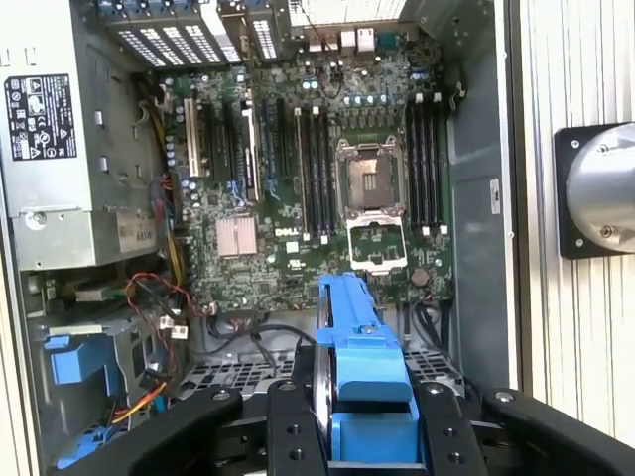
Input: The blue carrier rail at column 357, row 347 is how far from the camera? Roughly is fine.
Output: approximately 11 cm
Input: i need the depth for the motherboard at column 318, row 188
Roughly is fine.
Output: approximately 45 cm
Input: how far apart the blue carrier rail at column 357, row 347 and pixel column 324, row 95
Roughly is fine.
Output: approximately 39 cm
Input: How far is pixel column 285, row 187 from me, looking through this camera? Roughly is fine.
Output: approximately 45 cm
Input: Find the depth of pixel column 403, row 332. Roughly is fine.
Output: approximately 49 cm
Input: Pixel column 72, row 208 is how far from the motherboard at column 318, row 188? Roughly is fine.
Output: approximately 24 cm
